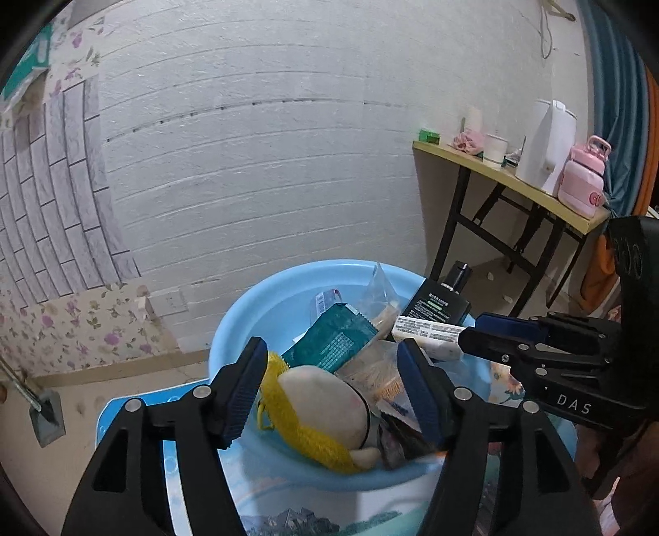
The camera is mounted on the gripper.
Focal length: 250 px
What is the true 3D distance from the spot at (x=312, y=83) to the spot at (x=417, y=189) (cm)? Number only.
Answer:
50.8
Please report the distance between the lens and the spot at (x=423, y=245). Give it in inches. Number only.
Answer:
39.8
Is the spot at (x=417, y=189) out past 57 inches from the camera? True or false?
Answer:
false
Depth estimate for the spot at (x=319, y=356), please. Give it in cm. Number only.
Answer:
22.5
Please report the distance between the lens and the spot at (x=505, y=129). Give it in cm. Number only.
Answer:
81.0
